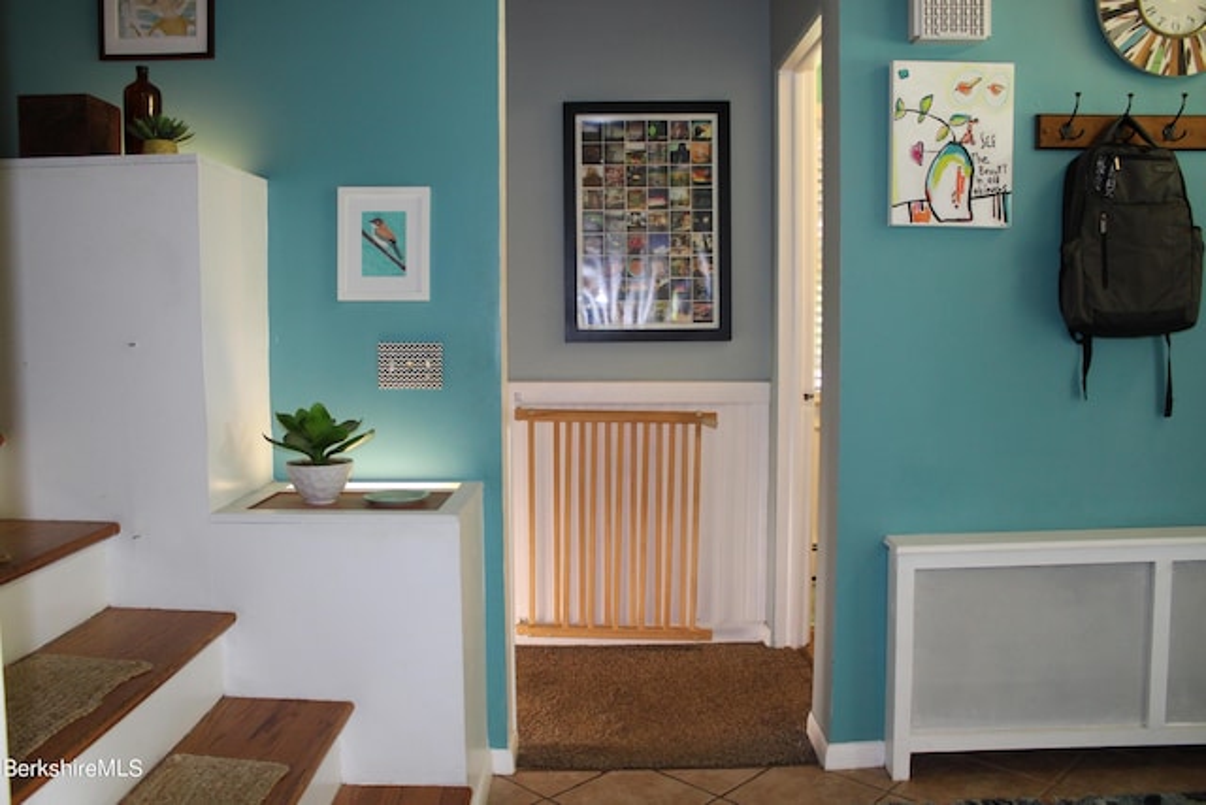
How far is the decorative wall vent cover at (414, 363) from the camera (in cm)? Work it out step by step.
Endpoints: (377, 365), (444, 365)
Actual size ≈ 17.6 cm
Apparent size = 444 - 377 = 67 px
Focal length ≈ 930 px
Distance from the camera = focal length · actual size / apparent size = 930 · 17.6 / 67 = 244.3 cm
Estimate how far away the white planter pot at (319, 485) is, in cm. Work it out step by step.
Endpoints: (286, 470), (351, 470)
Actual size ≈ 15.5 cm
Apparent size = 351 - 286 = 65 px
Distance from the camera = focal length · actual size / apparent size = 930 · 15.5 / 65 = 221.8 cm
